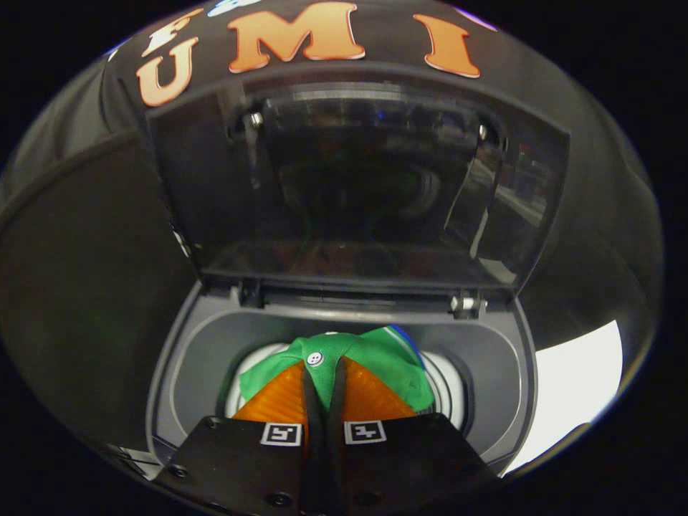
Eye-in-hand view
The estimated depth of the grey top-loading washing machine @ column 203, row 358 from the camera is 19.1 centimetres.
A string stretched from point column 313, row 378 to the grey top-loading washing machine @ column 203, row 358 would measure 16.0 centimetres.
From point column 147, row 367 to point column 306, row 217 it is 27.2 centimetres.
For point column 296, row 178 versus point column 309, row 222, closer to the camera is point column 296, row 178.
